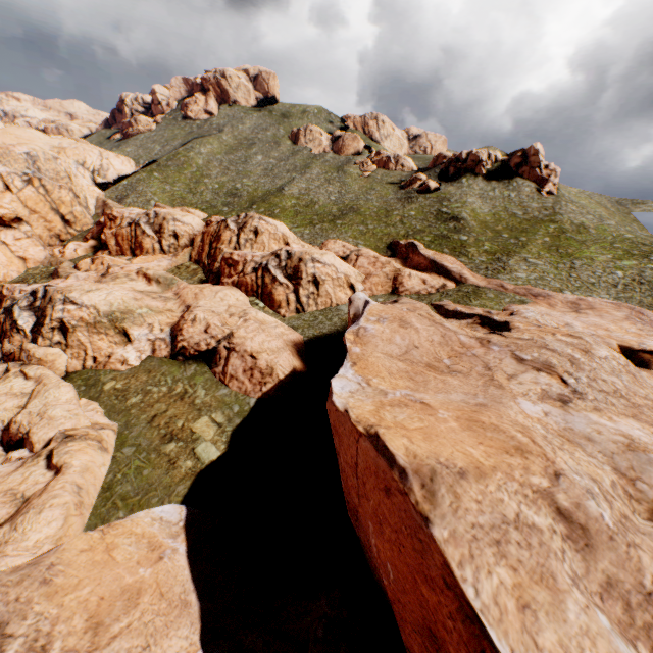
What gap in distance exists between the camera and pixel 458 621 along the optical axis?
27.9 ft

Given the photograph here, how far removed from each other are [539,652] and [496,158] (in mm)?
83940

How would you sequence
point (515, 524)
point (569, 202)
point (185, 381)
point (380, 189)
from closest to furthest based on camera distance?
1. point (515, 524)
2. point (185, 381)
3. point (569, 202)
4. point (380, 189)

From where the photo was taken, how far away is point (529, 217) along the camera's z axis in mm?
57656

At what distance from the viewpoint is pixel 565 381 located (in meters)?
19.3

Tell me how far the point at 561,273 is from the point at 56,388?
55.8 m

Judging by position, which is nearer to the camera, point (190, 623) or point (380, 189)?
point (190, 623)

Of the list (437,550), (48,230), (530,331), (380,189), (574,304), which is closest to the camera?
(437,550)

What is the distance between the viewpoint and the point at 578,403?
17.6 metres

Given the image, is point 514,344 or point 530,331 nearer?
point 514,344

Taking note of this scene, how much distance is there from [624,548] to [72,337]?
133 feet

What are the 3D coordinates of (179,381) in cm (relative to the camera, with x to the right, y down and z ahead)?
(-1353, 501, 2997)

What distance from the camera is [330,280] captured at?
1590 inches

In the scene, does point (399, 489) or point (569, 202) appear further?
point (569, 202)

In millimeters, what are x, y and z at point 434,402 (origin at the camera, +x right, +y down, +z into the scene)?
(5419, 3827, 16438)

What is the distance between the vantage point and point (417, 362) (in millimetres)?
22109

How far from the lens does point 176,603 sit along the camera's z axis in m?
13.8

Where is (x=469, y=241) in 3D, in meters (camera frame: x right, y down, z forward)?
(22.97, -13.65, 52.31)

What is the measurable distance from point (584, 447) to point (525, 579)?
8666 mm

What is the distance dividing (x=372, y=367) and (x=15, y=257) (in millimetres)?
63806

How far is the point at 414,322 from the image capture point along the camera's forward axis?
25.5 m

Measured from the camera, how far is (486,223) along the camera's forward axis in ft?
188

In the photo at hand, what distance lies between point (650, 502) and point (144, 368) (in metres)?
35.6
